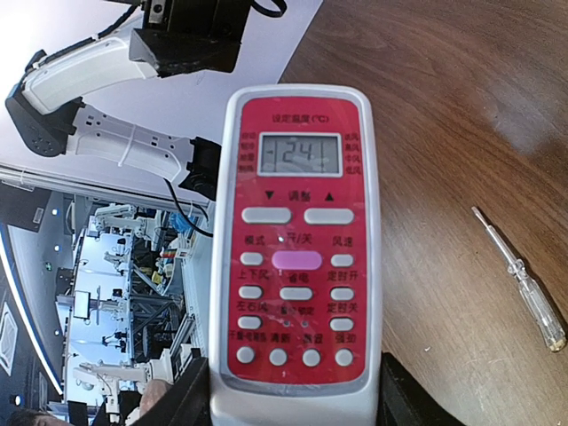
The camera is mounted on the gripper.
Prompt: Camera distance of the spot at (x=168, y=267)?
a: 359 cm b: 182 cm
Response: b

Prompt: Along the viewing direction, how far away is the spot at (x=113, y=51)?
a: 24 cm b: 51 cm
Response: a

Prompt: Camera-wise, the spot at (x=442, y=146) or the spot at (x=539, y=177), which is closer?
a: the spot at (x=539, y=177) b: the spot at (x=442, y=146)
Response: a

